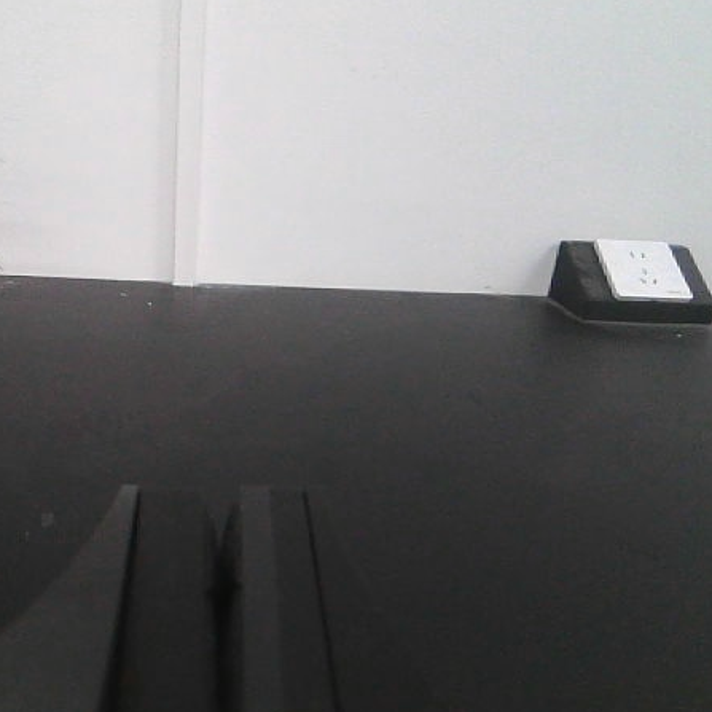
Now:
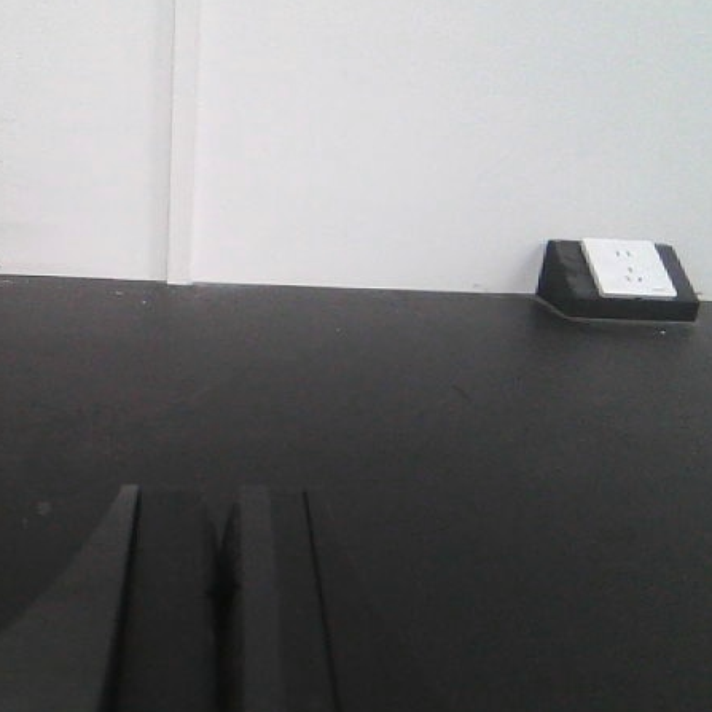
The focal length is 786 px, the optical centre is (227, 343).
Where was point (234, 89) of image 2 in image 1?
[241, 88]
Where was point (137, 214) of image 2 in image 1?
[142, 214]
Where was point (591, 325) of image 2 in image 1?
[604, 328]
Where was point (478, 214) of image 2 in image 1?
[489, 214]
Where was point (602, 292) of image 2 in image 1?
[617, 294]
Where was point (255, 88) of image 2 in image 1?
[262, 86]
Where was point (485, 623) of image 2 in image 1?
[503, 641]
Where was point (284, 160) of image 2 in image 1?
[291, 159]
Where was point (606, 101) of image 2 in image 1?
[619, 99]
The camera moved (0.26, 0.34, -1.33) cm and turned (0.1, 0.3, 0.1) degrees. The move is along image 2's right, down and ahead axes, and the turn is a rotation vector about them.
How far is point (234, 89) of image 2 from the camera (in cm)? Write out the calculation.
Match in image 1: (241, 88)
Lens distortion: small
Corrected for the turn = (241, 88) rotated by (-0.1, -0.3, -0.1) degrees = (236, 90)
Parallax in x = 236 - 234 = 2 px, too small to triangulate
Estimated depth: about 84.1 cm
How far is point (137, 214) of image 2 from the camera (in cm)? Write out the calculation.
Match in image 1: (142, 214)
Lens distortion: small
Corrected for the turn = (142, 214) rotated by (-0.1, -0.3, -0.1) degrees = (138, 215)
Parallax in x = 138 - 137 = 1 px, too small to triangulate
Estimated depth: about 87.6 cm
